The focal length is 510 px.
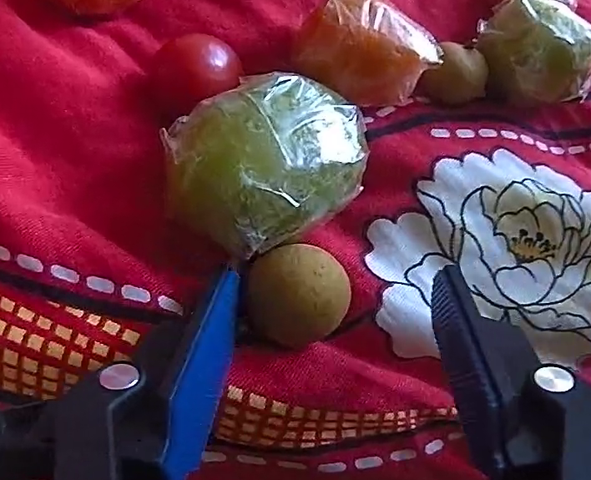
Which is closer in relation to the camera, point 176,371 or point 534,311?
point 176,371

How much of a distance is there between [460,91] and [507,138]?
0.079ft

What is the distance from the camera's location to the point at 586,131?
0.175 metres

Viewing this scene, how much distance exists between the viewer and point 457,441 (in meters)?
0.130

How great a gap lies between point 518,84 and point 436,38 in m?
0.036

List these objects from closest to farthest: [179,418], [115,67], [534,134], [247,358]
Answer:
[179,418] → [247,358] → [115,67] → [534,134]

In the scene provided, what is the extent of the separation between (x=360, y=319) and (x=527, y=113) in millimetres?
104

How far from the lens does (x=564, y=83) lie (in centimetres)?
16.2

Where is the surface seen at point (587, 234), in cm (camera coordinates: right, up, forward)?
(9.8, -0.1, 15.4)

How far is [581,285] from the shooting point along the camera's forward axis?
0.490 feet

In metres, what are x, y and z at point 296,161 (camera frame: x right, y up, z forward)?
(0.000, 0.019, 0.121)

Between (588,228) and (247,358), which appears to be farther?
(588,228)

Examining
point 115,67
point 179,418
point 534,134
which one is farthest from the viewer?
point 534,134

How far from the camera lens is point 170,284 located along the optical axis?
0.124m

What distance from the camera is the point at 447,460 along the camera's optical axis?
129mm

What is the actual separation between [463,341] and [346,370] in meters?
0.040

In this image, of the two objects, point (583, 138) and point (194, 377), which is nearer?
point (194, 377)

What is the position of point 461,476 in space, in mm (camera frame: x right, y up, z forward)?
(45, -69, 130)

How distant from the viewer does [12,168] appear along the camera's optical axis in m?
0.120

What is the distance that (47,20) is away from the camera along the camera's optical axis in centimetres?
14.2

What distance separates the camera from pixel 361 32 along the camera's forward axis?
0.446 feet

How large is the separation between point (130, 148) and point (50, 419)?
0.081 metres
